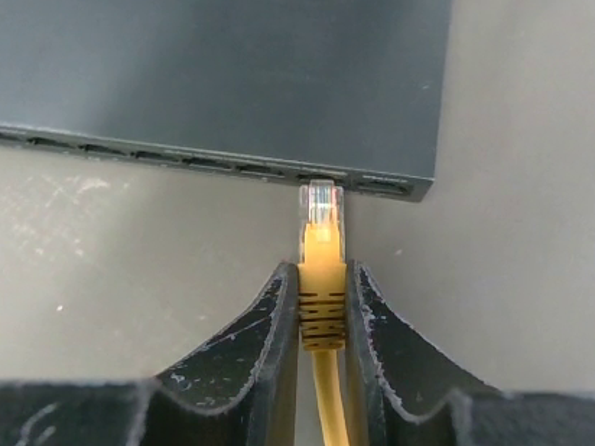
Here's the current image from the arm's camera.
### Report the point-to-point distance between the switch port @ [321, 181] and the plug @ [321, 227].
Straight line: 0.013 m.

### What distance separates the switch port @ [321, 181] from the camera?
That's 0.148 m.

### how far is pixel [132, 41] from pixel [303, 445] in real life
Best guess: 0.115 m.

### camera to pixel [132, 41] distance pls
Its depth is about 0.149 m.

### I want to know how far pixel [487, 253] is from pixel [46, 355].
Close to 0.125 m.

